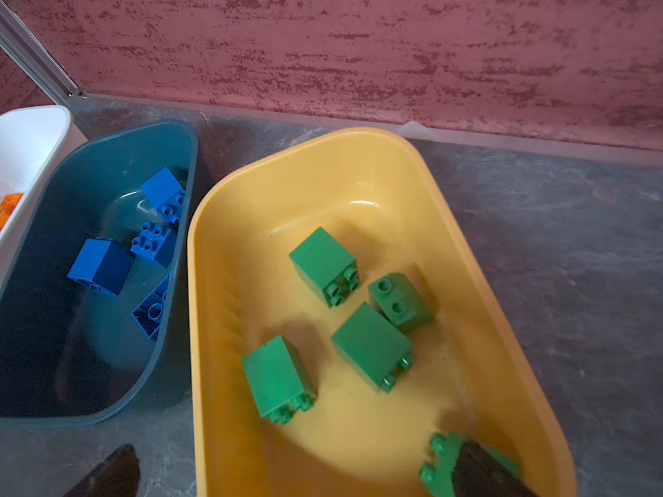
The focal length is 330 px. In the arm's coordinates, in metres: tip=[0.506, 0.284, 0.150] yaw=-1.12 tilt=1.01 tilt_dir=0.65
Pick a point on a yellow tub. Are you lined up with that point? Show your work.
Yellow tub: pixel (293, 197)
Going straight down, the gripper lands at: (348, 470)
Offset right in the image ≈ -0.022 m
Offset up in the image ≈ 0.183 m
Image right, in the arm's axes = (cos(yaw), sin(yaw)) = (cos(-1.12), sin(-1.12)) = (0.436, -0.900)
Image up, in the arm's axes = (-sin(yaw), cos(yaw)) = (0.900, 0.436)
Move = offset right × image right + offset up × image up = -0.022 × (0.436, -0.900) + 0.183 × (0.900, 0.436) = (0.155, 0.100) m
Goal = tip + move = (0.506, 0.284) + (0.155, 0.100) = (0.661, 0.384) m
Length of the move = √(0.155² + 0.100²) = 0.184 m
Lined up (within 0.02 m)? 0.184 ≥ 0.02, so no
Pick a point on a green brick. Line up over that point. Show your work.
Green brick: pixel (440, 469)
Going straight down, the gripper lands at: (348, 470)
Offset right in the image ≈ 0.051 m
Offset up in the image ≈ 0.000 m
Image right, in the arm's axes = (cos(yaw), sin(yaw)) = (cos(-1.12), sin(-1.12)) = (0.436, -0.900)
Image up, in the arm's axes = (-sin(yaw), cos(yaw)) = (0.900, 0.436)
Move = offset right × image right + offset up × image up = 0.051 × (0.436, -0.900) + 0.000 × (0.900, 0.436) = (0.022, -0.046) m
Goal = tip + move = (0.506, 0.284) + (0.022, -0.046) = (0.528, 0.238) m
Length of the move = √(0.022² + (-0.046)²) = 0.051 m
Already lined up (within 0.02 m)? 0.051 ≥ 0.02, so no
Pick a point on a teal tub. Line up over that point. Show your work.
Teal tub: pixel (117, 140)
Going straight down, the gripper lands at: (348, 470)
Offset right in the image ≈ -0.187 m
Offset up in the image ≈ 0.261 m
Image right, in the arm's axes = (cos(yaw), sin(yaw)) = (cos(-1.12), sin(-1.12)) = (0.436, -0.900)
Image up, in the arm's axes = (-sin(yaw), cos(yaw)) = (0.900, 0.436)
Move = offset right × image right + offset up × image up = -0.187 × (0.436, -0.900) + 0.261 × (0.900, 0.436) = (0.153, 0.282) m
Goal = tip + move = (0.506, 0.284) + (0.153, 0.282) = (0.659, 0.566) m
Length of the move = √(0.153² + 0.282²) = 0.321 m
Already lined up (within 0.02 m)? 0.321 ≥ 0.02, so no
